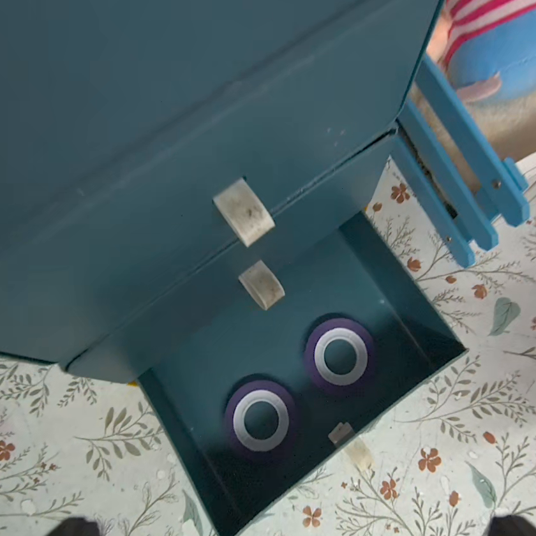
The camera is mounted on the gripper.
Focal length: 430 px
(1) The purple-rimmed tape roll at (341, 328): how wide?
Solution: ~5.2 cm.
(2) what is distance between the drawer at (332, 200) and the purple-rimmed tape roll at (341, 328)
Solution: ~12.1 cm.
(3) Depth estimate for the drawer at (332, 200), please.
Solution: ~22.9 cm.
